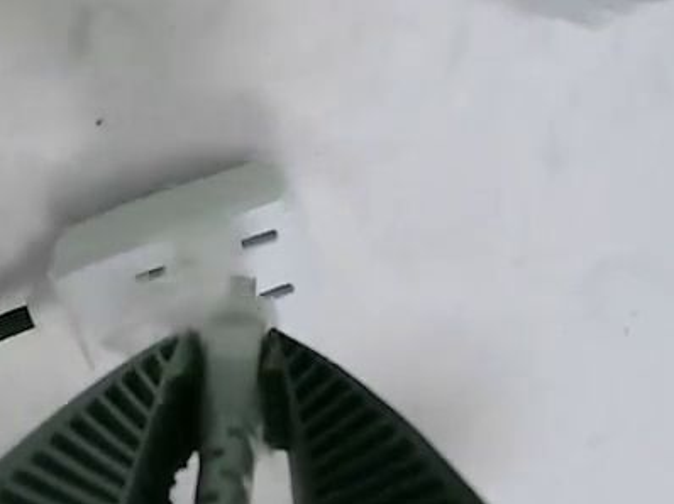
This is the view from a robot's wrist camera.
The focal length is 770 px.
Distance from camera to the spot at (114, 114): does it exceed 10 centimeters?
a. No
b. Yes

b

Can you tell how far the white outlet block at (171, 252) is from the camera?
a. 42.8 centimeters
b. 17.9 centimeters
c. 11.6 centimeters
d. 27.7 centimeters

b

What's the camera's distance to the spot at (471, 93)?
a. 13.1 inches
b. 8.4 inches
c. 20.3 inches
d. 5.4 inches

b

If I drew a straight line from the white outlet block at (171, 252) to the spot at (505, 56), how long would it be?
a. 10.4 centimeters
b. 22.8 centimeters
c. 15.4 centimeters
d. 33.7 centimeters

a

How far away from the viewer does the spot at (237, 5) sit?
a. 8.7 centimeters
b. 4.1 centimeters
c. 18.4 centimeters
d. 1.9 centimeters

c

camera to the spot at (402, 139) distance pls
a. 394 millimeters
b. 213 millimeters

b

